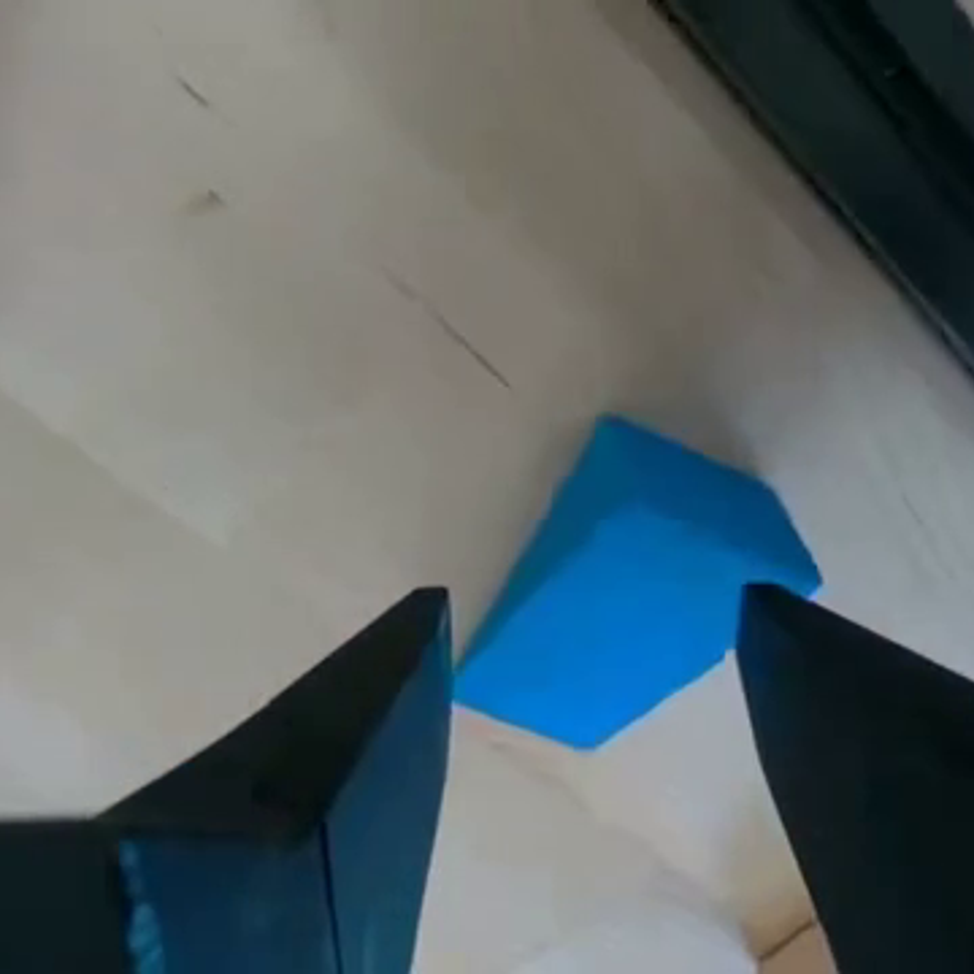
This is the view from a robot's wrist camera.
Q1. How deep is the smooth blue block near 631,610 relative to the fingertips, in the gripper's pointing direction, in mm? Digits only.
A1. 15

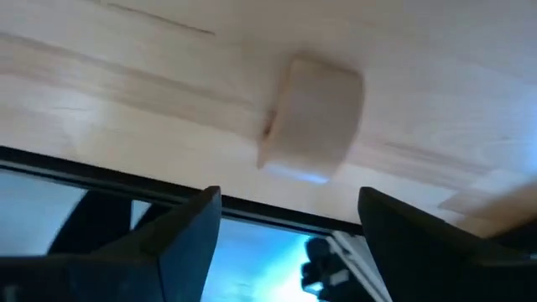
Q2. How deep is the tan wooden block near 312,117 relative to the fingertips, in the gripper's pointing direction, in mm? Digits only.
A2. 18

